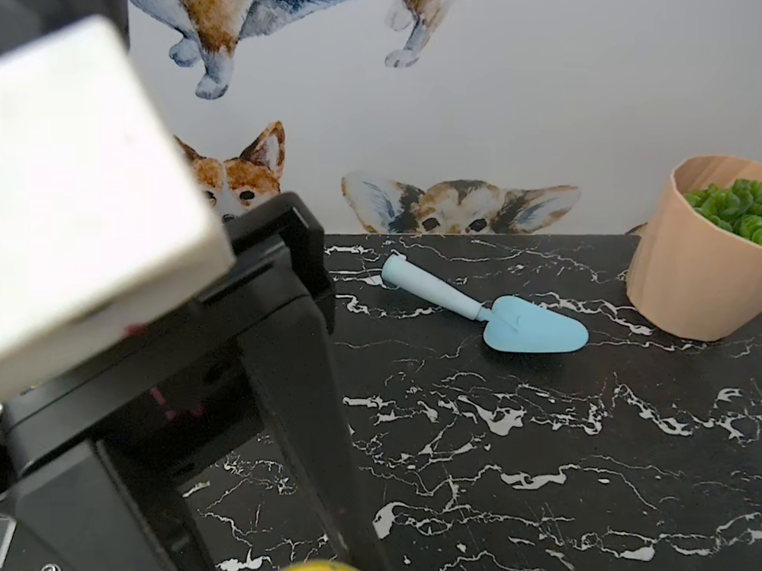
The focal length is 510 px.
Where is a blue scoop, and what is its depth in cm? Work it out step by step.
Location: (524, 328)
Endpoints: (382, 277), (577, 349)
Span in pixels = sqrt((577 - 382)^2 + (349 - 277)^2) = 208 px
True span: about 18.9 cm
Depth = focal length * true span / span in pixels = 510 * 18.9 / 208 = 46.3 cm
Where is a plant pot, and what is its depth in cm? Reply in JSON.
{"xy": [707, 277], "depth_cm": 43.7}
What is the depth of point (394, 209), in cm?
61.8
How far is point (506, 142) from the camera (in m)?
0.56
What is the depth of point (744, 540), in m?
0.38
